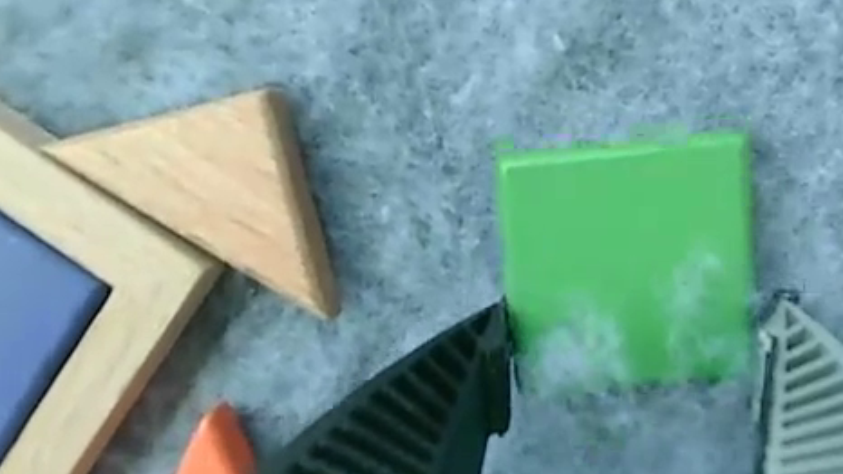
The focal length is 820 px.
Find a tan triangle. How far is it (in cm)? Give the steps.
Location: (214, 170)
Endpoints: (185, 238), (273, 91)
Apparent size = sqrt((273 - 185)^2 + (238 - 91)^2) = 171 px
True size: about 2.4 cm
Depth = focal length * true size / apparent size = 820 * 2.4 / 171 = 11.5 cm
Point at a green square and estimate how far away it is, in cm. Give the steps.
Location: (628, 277)
Endpoints: (505, 274), (750, 252)
Apparent size = sqrt((750 - 505)^2 + (274 - 252)^2) = 246 px
True size: about 3.6 cm
Depth = focal length * true size / apparent size = 820 * 3.6 / 246 = 12.0 cm
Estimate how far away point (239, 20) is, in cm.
11.4
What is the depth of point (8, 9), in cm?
11.5
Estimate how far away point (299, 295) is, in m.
0.11
